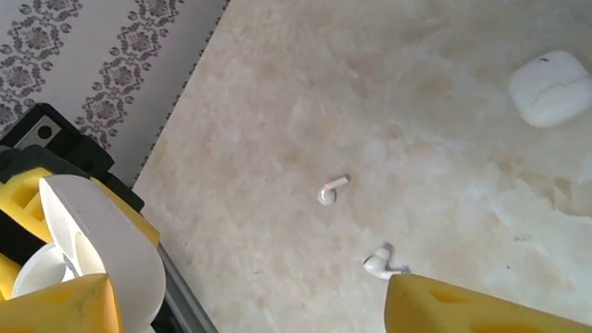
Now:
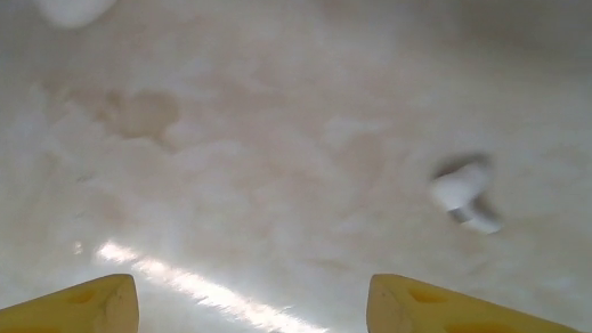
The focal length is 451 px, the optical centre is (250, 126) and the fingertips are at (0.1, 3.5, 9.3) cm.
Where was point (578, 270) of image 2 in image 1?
out of view
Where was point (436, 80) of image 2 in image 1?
out of view
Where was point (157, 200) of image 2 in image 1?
out of view
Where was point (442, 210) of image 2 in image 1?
out of view
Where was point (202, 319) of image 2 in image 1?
out of view
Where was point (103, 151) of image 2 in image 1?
[543, 220]
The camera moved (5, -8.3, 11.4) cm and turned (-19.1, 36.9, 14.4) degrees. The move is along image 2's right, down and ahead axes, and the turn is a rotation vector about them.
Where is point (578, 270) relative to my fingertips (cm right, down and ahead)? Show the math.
Match in image 1: out of view, so can't triangulate
Estimated depth ≈ 18.6 cm
Right of the camera ≈ 13.8 cm
Down from the camera ≈ 6.0 cm
Offset = (right, down, depth) - fingertips = (13.8, 6.0, 18.6) - (0.1, 3.5, 9.3) = (13.7, 2.5, 9.3) cm
Would closing now pinch that exact spot? no
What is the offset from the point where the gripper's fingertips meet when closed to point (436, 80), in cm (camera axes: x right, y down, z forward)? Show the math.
Match in image 1: out of view, so can't triangulate
Estimated depth ≈ 19.1 cm
Right of the camera = (x - centre x) × depth / focal length = (436 - 250) × 19.1 / 451 = 7.9 cm
Down from the camera = (y - centre y) × depth / focal length = (80 - 126) × 19.1 / 451 = -1.9 cm
Offset = (right, down, depth) - fingertips = (7.9, -1.9, 19.1) - (0.1, 3.5, 9.3) = (7.8, -5.4, 9.8) cm
Would closing now pinch that exact spot? no
